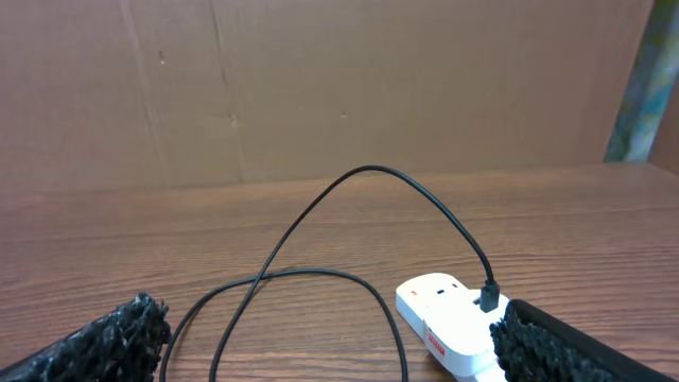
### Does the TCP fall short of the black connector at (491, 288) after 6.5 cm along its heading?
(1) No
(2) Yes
2

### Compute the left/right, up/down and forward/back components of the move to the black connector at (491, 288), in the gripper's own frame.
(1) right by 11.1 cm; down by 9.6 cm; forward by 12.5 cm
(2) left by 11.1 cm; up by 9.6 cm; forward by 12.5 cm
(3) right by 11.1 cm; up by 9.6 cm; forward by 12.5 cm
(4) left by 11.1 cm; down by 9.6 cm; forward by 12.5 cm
1

